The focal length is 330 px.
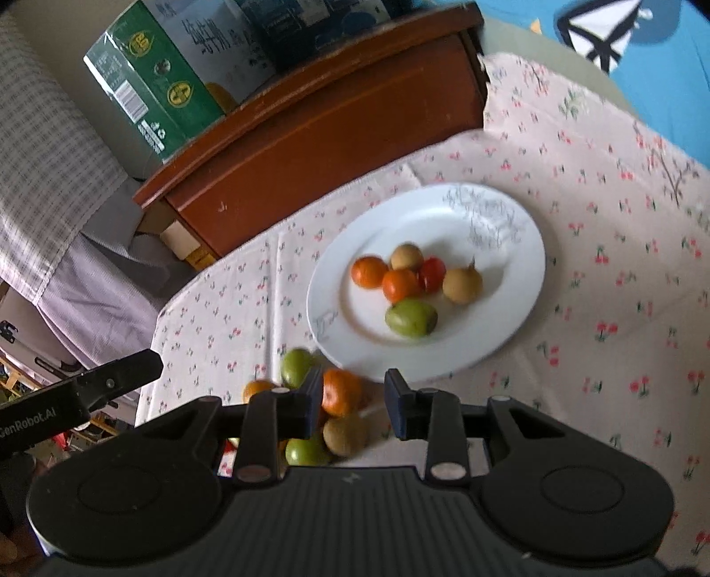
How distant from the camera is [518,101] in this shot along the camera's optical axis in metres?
0.27

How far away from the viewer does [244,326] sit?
1.150 ft

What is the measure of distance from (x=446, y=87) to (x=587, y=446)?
40.0 cm

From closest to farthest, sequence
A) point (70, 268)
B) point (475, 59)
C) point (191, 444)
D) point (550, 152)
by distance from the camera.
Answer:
point (191, 444) → point (550, 152) → point (475, 59) → point (70, 268)

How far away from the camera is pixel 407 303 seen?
0.735 feet

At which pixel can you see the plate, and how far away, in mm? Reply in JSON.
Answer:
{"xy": [524, 274], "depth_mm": 213}

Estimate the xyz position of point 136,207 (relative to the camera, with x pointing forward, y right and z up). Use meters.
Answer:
(0.581, -0.461, 0.197)

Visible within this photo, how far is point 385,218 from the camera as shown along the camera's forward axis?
326mm

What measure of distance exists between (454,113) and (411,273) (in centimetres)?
25.4

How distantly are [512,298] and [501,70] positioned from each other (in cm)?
26.2

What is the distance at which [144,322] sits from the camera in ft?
1.93

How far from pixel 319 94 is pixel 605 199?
31.1 cm

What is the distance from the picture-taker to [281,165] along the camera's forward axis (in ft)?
1.26

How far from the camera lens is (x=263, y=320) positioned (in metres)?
0.34

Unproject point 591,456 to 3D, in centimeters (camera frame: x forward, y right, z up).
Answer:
(5.2, 5.2, -3.4)

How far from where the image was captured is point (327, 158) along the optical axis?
0.39m

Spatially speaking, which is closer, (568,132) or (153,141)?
(568,132)

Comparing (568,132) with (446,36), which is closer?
(568,132)
